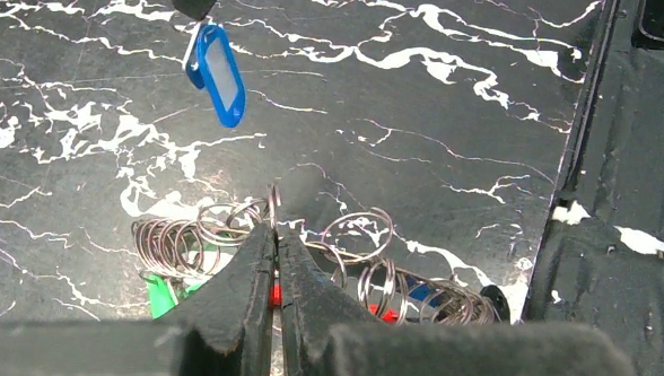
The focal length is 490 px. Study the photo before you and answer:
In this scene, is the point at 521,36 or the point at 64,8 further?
the point at 64,8

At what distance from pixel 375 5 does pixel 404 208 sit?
0.155 meters

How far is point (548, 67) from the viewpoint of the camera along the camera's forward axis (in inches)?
11.91

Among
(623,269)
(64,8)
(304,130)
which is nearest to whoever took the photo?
(623,269)

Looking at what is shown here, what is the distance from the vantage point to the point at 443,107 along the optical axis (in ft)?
0.953

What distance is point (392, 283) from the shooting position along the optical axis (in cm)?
23.9

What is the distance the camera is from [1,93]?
1.019 ft

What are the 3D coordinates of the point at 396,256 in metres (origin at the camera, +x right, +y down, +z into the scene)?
(0.032, 0.034, 0.247)

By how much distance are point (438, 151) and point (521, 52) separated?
0.091m

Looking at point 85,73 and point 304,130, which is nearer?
point 304,130

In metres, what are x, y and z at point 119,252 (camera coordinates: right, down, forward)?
(-0.114, 0.034, 0.252)

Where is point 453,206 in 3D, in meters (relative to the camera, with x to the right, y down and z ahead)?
(0.062, 0.009, 0.260)

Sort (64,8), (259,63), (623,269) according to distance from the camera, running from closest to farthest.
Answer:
(623,269) → (259,63) → (64,8)

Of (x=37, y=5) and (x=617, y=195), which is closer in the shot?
(x=617, y=195)

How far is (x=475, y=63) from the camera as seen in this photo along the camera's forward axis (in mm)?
305

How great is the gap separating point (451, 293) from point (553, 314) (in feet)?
0.154

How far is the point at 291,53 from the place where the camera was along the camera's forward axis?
12.45 inches

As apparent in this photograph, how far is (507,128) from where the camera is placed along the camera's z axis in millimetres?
282

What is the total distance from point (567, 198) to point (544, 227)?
0.075ft

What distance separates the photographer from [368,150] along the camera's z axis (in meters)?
0.278

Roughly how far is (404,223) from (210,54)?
0.131 metres

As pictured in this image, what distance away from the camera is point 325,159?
0.276 metres

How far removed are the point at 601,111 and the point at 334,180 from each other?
156 mm
